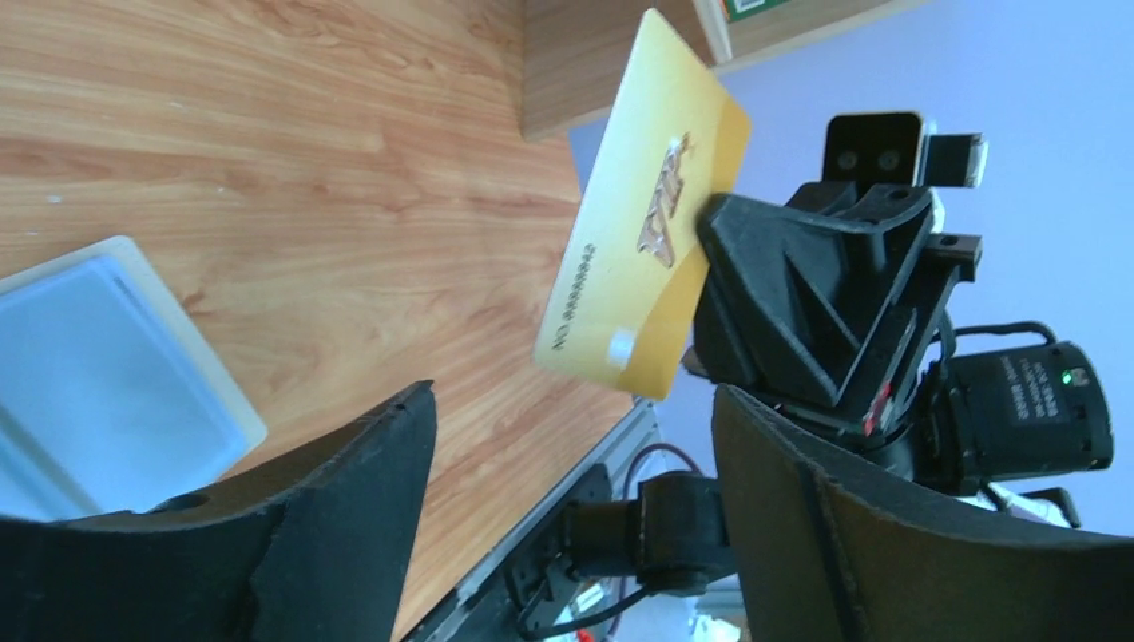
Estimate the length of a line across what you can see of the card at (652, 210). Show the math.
Actual size ≈ 8.3 cm
Endpoints: (597, 383), (700, 61)
Size in pixels = √((700 - 597)² + (383 - 61)²) = 338 px
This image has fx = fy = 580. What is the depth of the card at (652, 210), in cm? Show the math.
Distance = focal length × actual size / size in pixels = 580 × 8.3 / 338 = 14.2 cm
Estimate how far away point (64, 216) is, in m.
0.217
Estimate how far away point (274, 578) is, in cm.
6.9
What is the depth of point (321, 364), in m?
0.311
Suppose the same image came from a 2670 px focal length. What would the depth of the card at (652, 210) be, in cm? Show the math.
Distance = focal length × actual size / size in pixels = 2670 × 8.3 / 338 = 65.6 cm
